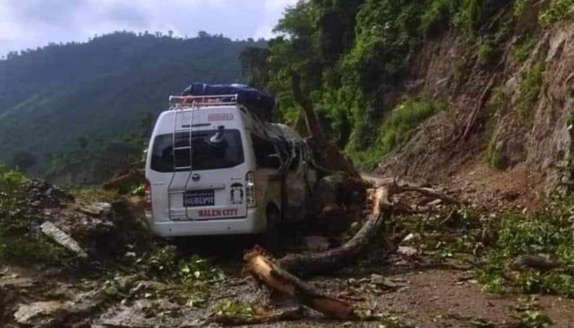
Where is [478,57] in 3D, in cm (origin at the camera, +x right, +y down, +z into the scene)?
(564, -313, 2212)

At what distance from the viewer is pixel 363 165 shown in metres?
28.3

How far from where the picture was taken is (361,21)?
118 ft

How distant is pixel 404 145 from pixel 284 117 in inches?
418

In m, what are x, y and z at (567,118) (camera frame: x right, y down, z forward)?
(4.48, -0.73, 11.98)

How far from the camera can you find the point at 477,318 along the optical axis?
6941 millimetres

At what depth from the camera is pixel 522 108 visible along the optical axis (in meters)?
15.8

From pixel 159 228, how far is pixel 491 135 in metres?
10.4

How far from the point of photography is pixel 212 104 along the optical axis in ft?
34.8

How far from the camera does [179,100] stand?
1080 cm

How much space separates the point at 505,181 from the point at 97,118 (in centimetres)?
6798

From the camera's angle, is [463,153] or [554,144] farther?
[463,153]

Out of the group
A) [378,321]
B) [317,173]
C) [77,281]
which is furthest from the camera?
[317,173]

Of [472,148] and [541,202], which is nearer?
[541,202]

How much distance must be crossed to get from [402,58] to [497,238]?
2102 cm

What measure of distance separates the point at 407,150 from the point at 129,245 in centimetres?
1454

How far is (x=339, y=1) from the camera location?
3984 cm

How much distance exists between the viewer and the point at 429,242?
10859 millimetres

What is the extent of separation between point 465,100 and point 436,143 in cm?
156

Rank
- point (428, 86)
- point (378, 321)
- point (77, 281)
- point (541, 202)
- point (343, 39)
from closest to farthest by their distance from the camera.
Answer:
point (378, 321) < point (77, 281) < point (541, 202) < point (428, 86) < point (343, 39)

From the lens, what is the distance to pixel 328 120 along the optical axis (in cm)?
3725

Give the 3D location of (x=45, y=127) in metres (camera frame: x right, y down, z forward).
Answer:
(-23.19, -3.47, 72.12)

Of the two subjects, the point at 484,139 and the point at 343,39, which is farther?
the point at 343,39
